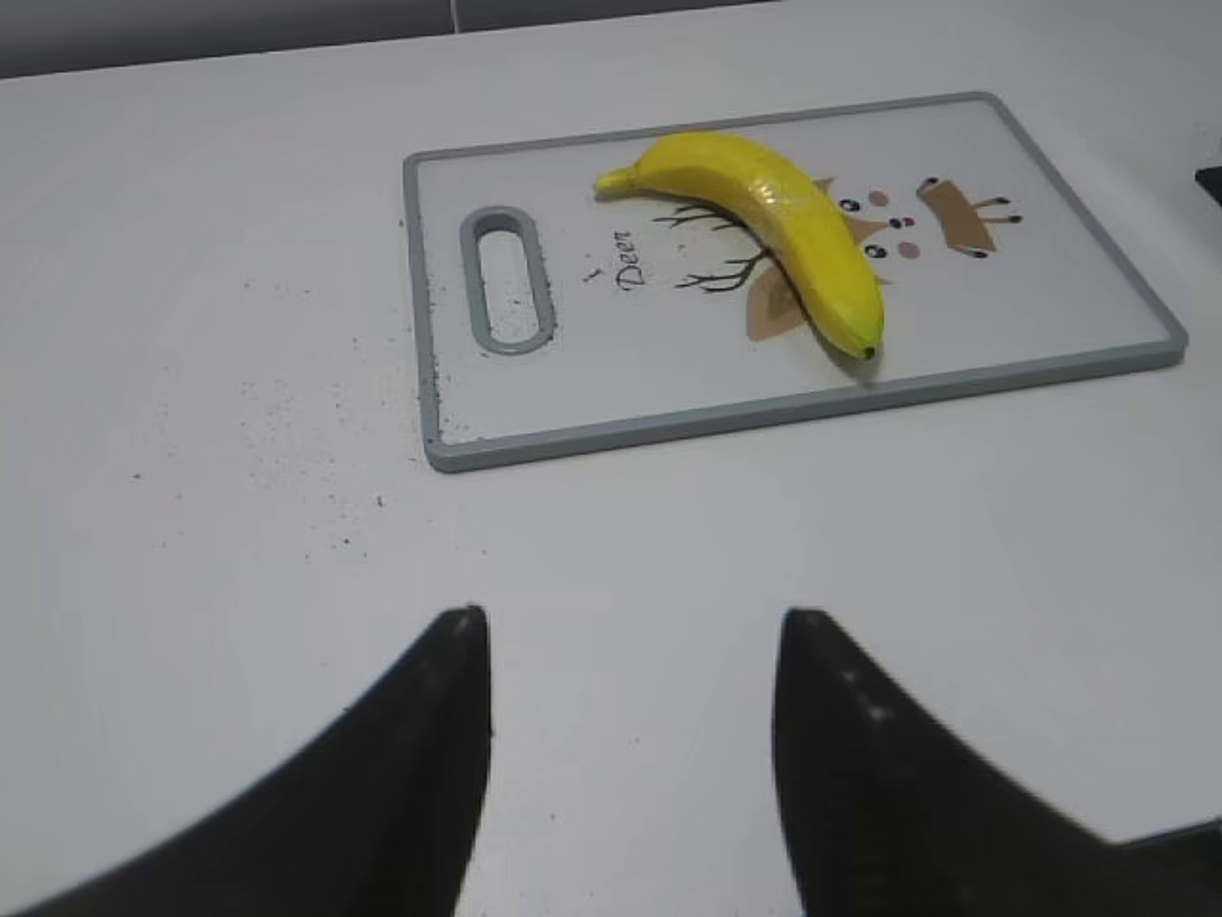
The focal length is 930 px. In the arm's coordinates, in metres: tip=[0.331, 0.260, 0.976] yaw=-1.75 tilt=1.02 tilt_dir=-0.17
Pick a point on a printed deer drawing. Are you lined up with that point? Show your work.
Printed deer drawing: pixel (774, 310)
Spot straight below the gripper: below the picture
Offset right in the picture ≈ 0.070 m
Offset up in the picture ≈ 0.281 m
Picture right, in the arm's axes = (cos(yaw), sin(yaw)) = (cos(-1.75), sin(-1.75)) = (-0.178, -0.984)
Picture up, in the arm's axes = (-sin(yaw), cos(yaw)) = (0.984, -0.178)
Move = offset right × picture right + offset up × picture up = 0.070 × (-0.178, -0.984) + 0.281 × (0.984, -0.178) = (0.264, -0.119) m
Goal = tip + move = (0.331, 0.260) + (0.264, -0.119) = (0.595, 0.141) m
Length of the move = √(0.264² + (-0.119)²) = 0.290 m
Lined up (within 0.02 m)? 0.290 ≥ 0.02, so no
